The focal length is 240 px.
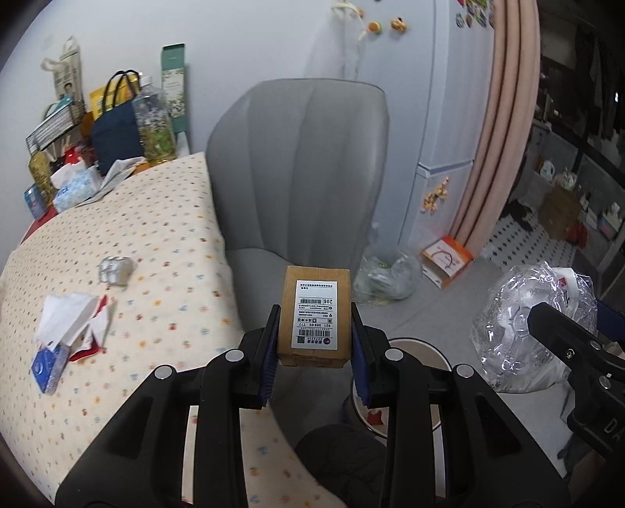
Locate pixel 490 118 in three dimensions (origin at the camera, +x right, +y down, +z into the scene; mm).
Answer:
(832, -615, 759)

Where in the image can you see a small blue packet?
(47, 367)

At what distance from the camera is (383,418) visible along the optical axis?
54.1 centimetres

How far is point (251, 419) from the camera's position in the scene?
13.9cm

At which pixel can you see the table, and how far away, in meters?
(156, 219), 0.308 meters

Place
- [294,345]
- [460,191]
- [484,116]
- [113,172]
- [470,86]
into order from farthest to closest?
[460,191], [484,116], [470,86], [113,172], [294,345]

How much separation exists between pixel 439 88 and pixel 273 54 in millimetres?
668

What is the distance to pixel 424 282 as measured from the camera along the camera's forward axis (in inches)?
45.01

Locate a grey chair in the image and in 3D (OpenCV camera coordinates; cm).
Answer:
[301,164], at (-2.4, -19.1, 51.4)

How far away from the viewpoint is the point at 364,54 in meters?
0.741

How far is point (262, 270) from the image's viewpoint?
2.086ft

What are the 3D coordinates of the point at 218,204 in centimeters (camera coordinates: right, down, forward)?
(-25.8, -12.7, 61.8)

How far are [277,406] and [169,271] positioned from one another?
752 millimetres

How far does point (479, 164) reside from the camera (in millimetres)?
932

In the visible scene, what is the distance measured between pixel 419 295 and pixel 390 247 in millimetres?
325

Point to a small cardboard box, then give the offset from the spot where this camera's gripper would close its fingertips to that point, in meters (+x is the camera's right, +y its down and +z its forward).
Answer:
[315,313], offset (0.001, -0.007, -0.026)

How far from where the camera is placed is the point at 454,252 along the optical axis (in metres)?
1.149

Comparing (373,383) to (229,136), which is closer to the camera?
(373,383)

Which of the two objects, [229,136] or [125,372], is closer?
[125,372]

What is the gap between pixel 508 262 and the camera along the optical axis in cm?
123.0

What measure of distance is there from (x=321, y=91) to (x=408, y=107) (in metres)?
0.476
